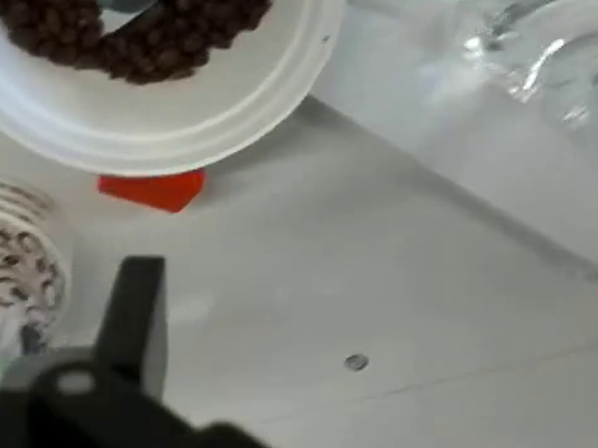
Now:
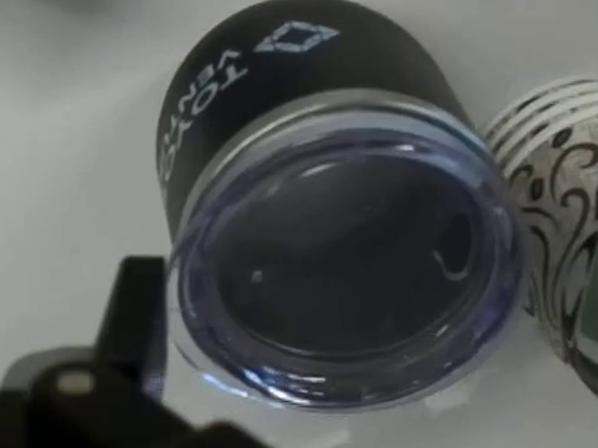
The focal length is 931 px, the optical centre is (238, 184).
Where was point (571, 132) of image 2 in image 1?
out of view
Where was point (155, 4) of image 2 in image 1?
out of view
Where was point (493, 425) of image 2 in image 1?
out of view
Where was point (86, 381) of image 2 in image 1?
on the gripper
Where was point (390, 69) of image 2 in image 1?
out of view
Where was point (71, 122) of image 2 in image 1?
out of view
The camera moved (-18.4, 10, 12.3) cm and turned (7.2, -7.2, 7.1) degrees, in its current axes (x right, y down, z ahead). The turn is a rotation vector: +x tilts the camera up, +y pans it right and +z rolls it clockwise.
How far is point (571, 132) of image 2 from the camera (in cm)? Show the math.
Same point in image 1: out of view, so can't triangulate
Depth ≈ 29.3 cm
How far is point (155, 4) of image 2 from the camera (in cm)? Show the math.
Same point in image 1: out of view, so can't triangulate
Depth ≈ 29.6 cm
